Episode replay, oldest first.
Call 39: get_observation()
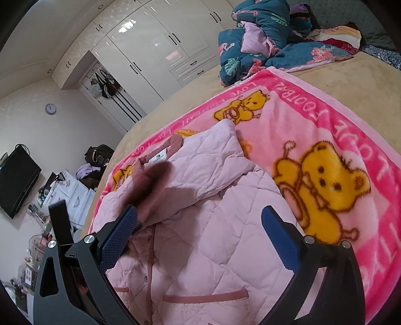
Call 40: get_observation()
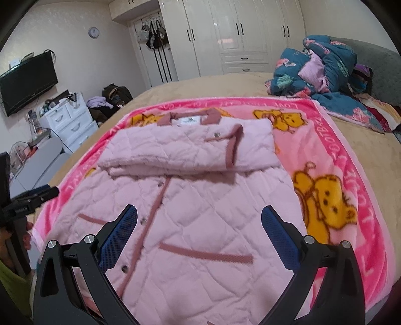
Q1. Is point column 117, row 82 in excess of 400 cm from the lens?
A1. nope

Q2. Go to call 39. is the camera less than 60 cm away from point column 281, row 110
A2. yep

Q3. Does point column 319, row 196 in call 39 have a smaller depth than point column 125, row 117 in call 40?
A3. yep

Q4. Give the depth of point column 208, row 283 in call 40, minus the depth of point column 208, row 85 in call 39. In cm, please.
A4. -87.0 cm

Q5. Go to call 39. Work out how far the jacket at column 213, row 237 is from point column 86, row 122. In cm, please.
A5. approx. 327.7 cm

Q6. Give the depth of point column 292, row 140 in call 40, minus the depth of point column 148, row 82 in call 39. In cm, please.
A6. -185.0 cm

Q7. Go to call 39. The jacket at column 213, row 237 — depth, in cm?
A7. approx. 22.3 cm

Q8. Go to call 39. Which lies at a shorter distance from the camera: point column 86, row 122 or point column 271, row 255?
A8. point column 271, row 255

